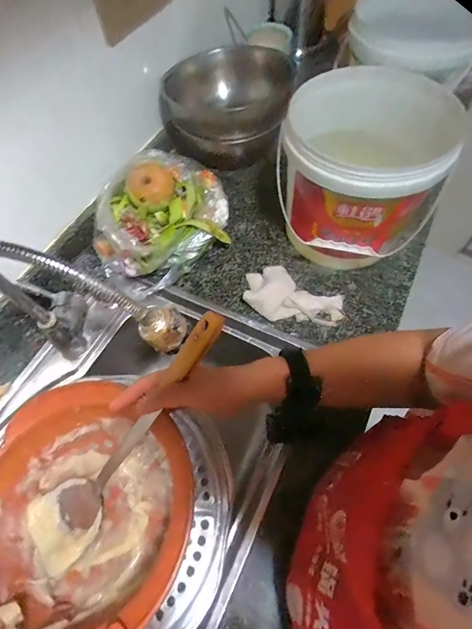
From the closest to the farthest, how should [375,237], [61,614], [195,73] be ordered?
1. [61,614]
2. [375,237]
3. [195,73]

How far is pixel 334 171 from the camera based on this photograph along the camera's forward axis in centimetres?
44.3

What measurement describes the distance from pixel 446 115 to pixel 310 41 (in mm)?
610

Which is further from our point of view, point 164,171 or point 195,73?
point 195,73

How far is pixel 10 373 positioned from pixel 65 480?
0.198 m

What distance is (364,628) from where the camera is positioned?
23.9cm

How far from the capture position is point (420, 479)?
0.796 ft

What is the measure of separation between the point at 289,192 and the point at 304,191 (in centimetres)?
6.5

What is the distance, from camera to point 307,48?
912mm

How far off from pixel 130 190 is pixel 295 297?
33.5 centimetres

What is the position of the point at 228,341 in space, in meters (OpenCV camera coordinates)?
(-0.013, 0.046, 0.593)

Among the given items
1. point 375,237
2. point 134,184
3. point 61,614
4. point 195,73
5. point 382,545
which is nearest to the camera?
point 382,545

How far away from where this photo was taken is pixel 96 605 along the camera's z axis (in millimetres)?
366

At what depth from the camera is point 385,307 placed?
0.588 meters

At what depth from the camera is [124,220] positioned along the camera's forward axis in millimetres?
619

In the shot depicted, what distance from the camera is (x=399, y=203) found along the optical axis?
18.27 inches

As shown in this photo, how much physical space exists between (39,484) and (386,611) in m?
0.427

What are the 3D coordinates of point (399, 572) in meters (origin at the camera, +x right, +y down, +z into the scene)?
(0.107, 0.170, 0.228)

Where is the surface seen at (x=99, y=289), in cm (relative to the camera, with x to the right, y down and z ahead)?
(-13.1, -2.4, 33.6)

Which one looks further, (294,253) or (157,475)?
(294,253)

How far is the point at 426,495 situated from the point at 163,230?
1.719ft

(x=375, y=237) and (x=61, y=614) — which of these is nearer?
(x=61, y=614)

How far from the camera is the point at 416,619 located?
8.16 inches
